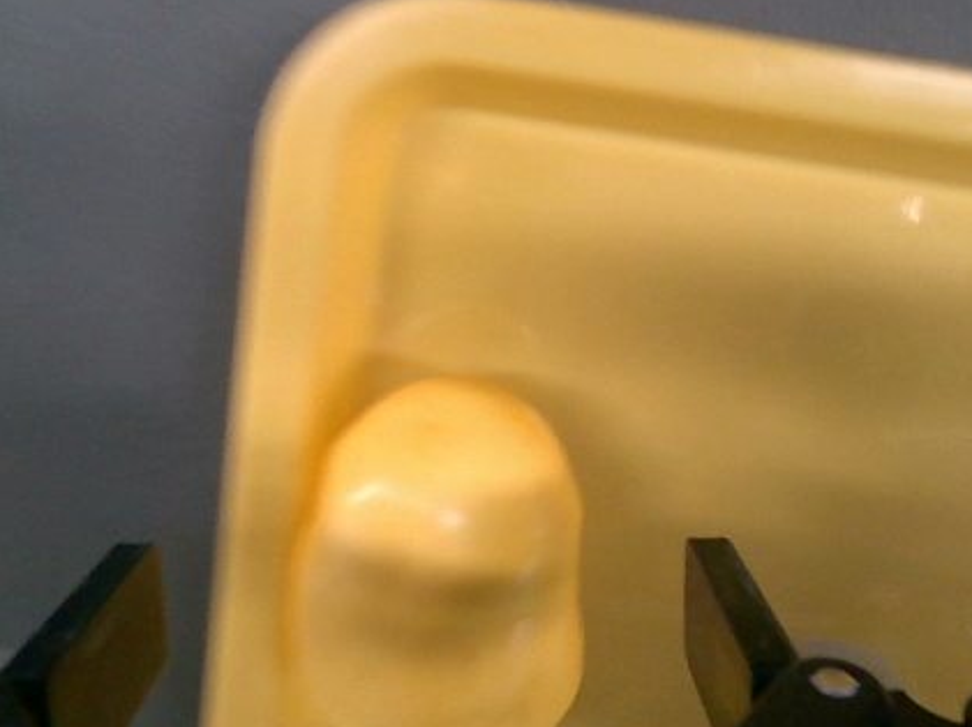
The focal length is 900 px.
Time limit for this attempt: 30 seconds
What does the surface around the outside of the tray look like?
It is a plain dark grey surface.

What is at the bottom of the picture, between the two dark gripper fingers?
A shiny, rounded, yellow-orange lump

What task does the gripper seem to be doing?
Picking up or putting down an object

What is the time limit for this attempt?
The time limit is 30 seconds.

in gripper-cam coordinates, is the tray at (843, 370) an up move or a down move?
Up, in the camera frame.

